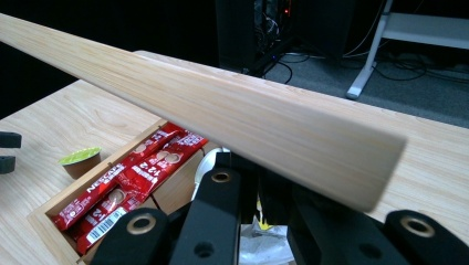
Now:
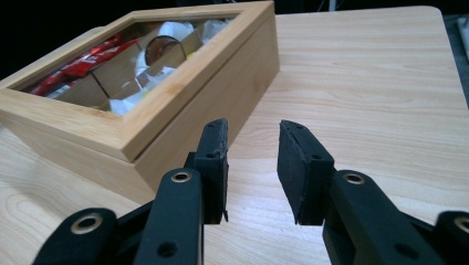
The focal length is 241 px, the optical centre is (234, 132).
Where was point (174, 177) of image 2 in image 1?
on the gripper
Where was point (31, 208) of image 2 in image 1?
out of view
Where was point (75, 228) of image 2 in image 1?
on the gripper
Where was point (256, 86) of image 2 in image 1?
hidden
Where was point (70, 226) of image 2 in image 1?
on the gripper
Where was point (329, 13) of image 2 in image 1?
[405, 116]
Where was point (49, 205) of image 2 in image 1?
out of view
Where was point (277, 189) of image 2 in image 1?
out of view
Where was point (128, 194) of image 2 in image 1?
out of view
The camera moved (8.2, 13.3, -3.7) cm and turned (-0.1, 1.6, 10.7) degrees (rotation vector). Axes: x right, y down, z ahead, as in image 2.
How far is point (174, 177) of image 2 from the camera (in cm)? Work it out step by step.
Same point in image 1: it moves with the camera, so can't triangulate
Estimated depth ≈ 7.0 cm
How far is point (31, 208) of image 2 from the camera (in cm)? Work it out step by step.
Same point in image 1: out of view, so can't triangulate
Estimated depth ≈ 23.7 cm
